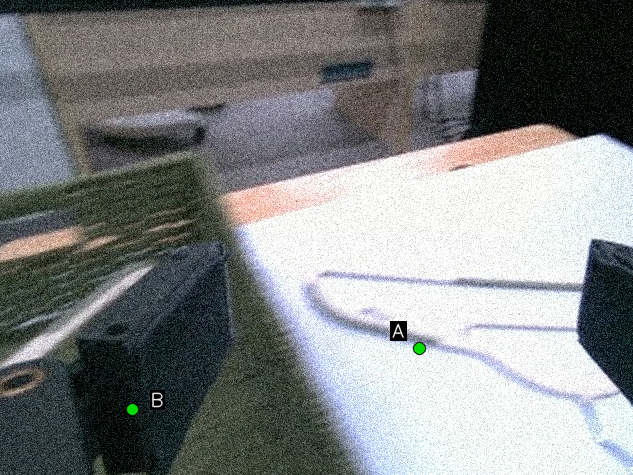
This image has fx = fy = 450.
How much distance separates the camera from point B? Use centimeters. 6.7
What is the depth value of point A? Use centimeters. 34.4
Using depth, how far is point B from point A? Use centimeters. 30.3
